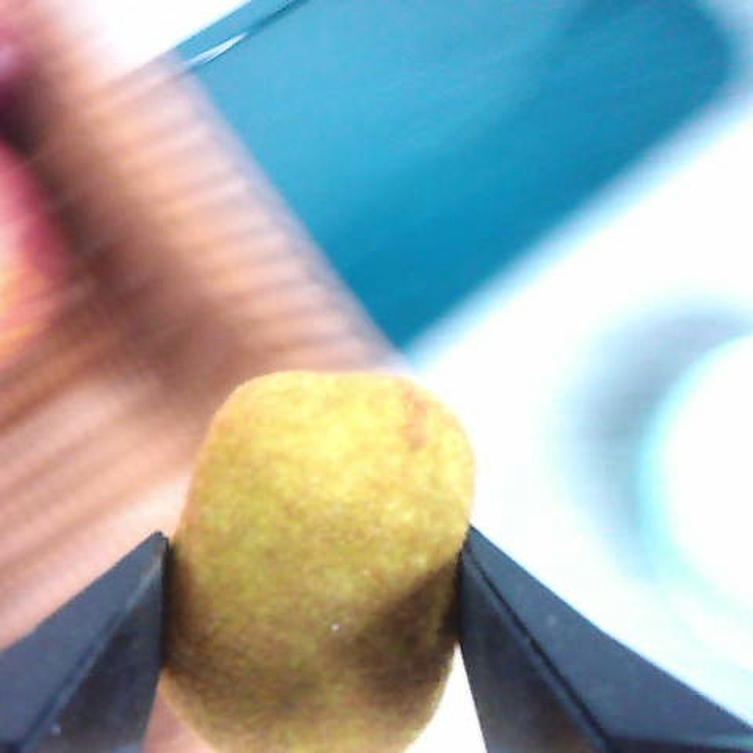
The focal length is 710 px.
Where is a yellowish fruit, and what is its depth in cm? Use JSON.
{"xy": [317, 556], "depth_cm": 10.1}
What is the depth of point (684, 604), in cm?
27.6
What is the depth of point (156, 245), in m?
0.248
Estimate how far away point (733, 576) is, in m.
0.279
